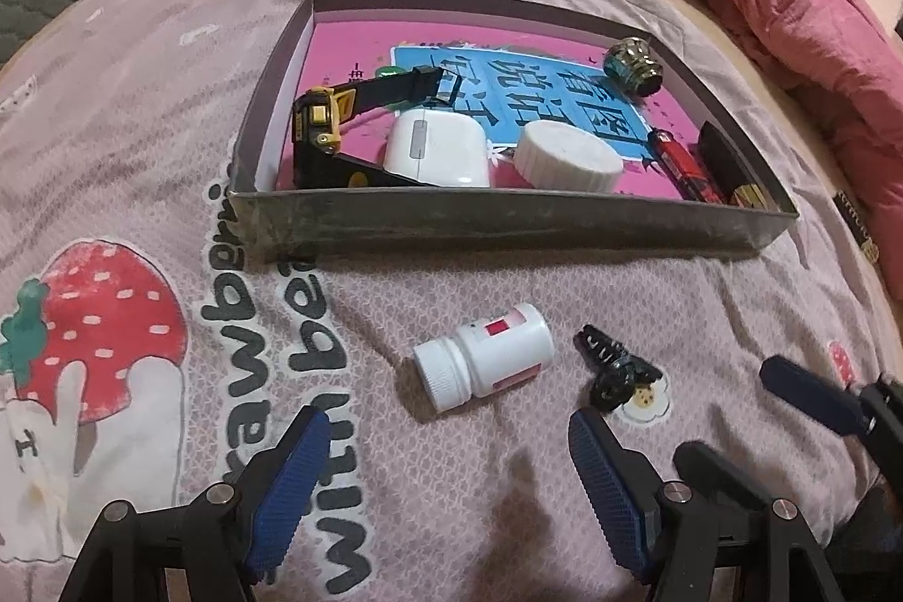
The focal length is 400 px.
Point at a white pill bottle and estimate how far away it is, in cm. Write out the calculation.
Position in the image: (483, 358)
Opposite edges: (423, 380), (549, 331)
Span in pixels = √((549 − 423)² + (380 − 331)²) = 135 px
Actual span ≈ 4.7 cm
Depth = focal length × actual span / span in pixels = 400 × 4.7 / 135 = 13.9 cm
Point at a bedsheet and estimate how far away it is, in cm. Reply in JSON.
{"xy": [128, 358], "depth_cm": 11.5}
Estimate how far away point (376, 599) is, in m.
0.102
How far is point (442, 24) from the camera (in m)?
0.258
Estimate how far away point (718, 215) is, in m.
0.163
